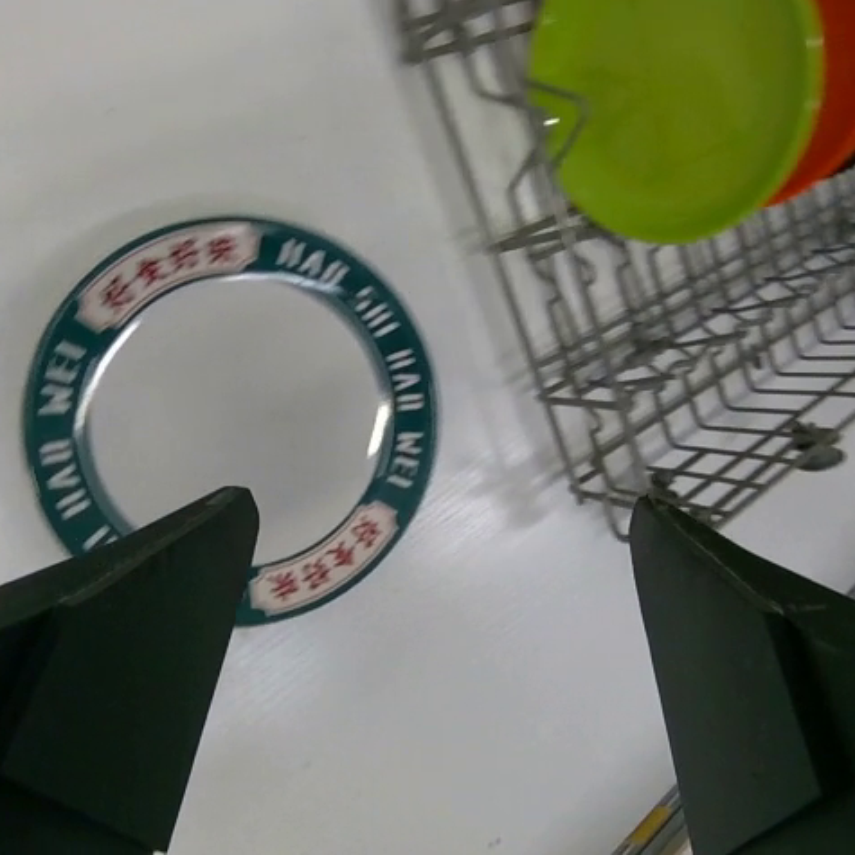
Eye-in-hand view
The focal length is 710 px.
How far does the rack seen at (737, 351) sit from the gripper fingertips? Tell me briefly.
The separation between the fingertips and the rack seen at (737, 351) measures 15.9 inches.
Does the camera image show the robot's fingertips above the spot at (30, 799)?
Yes.
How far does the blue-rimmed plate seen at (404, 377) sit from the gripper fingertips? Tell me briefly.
The separation between the fingertips and the blue-rimmed plate seen at (404, 377) measures 8.2 inches.
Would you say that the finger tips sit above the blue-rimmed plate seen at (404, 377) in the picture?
No.
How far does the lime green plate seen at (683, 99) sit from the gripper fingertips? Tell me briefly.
The separation between the fingertips and the lime green plate seen at (683, 99) measures 11.0 inches.
